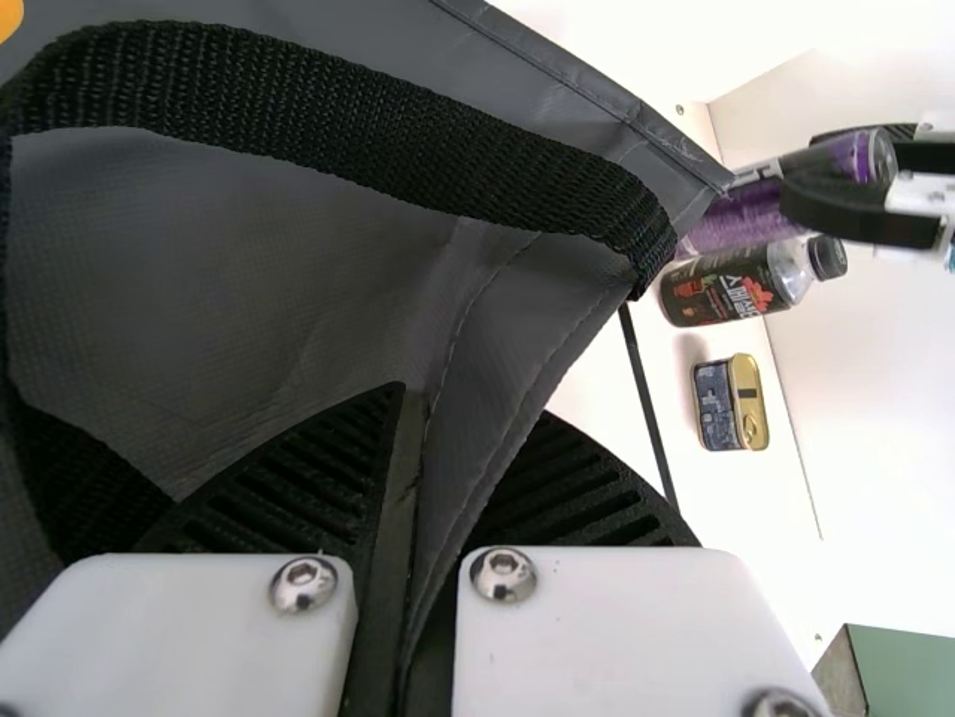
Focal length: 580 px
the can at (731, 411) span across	66 millimetres
